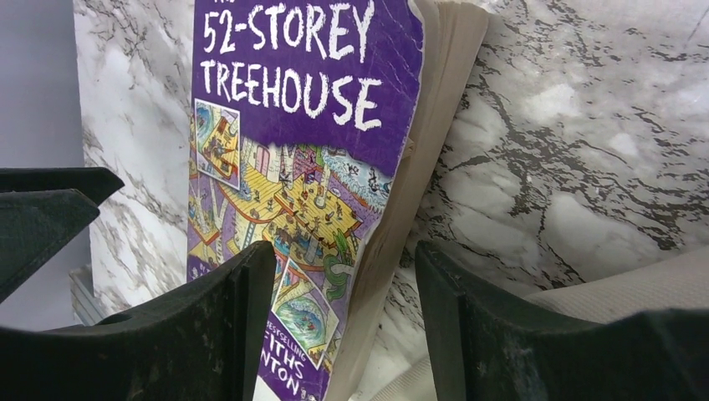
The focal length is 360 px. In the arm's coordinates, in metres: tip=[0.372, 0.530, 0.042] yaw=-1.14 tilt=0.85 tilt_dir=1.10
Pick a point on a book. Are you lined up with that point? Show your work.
Book: at (328, 78)
Going straight down, the gripper lands at: (343, 248)
Error right in the picture ≈ 0.004 m
Error up in the picture ≈ 0.065 m
Picture right, in the arm's axes = (cos(yaw), sin(yaw)) = (cos(-1.14), sin(-1.14)) = (0.418, -0.909)
Picture up, in the arm's axes = (-sin(yaw), cos(yaw)) = (0.909, 0.418)
Move = error right * picture right + error up * picture up = 0.004 * (0.418, -0.909) + 0.065 * (0.909, 0.418) = (0.061, 0.024) m
Target = tip + move = (0.372, 0.530) + (0.061, 0.024) = (0.433, 0.554) m
Distance to move = sqrt(0.061^2 + 0.024^2) = 0.066 m
Lined up (within 0.02 m)? 0.066 >= 0.02, so no
